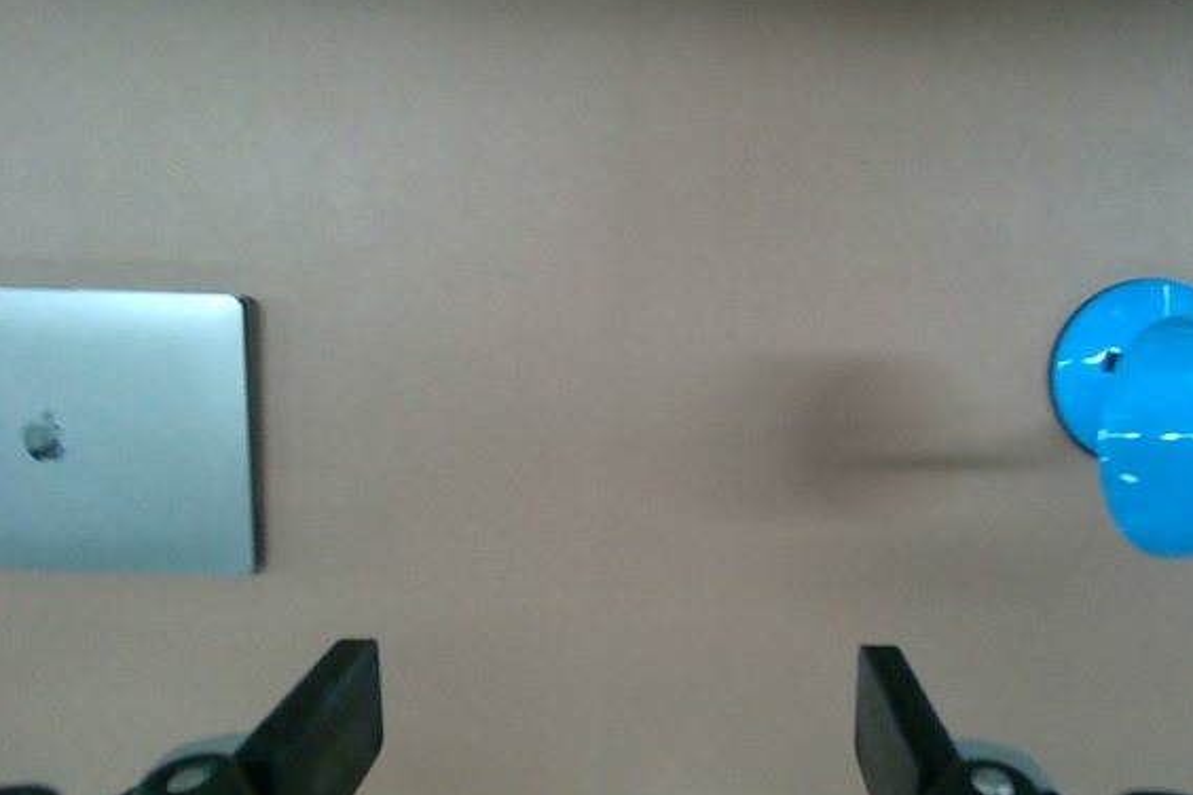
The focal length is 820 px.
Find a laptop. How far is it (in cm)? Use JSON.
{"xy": [121, 383], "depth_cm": 59.5}
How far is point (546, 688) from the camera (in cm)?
63.1
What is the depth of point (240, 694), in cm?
63.0
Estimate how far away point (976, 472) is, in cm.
61.8
